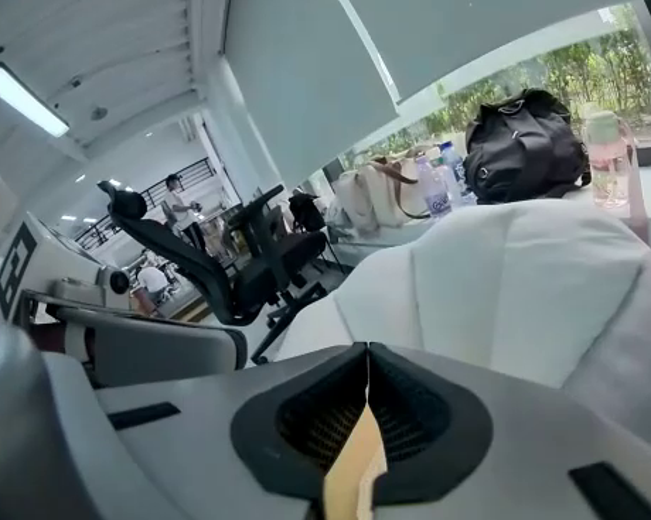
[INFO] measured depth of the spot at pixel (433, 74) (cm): 45.7
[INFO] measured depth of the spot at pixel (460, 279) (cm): 37.7
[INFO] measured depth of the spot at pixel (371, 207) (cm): 78.7
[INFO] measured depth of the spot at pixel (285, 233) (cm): 171.1
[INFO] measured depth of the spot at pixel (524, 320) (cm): 24.7
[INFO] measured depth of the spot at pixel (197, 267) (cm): 81.3
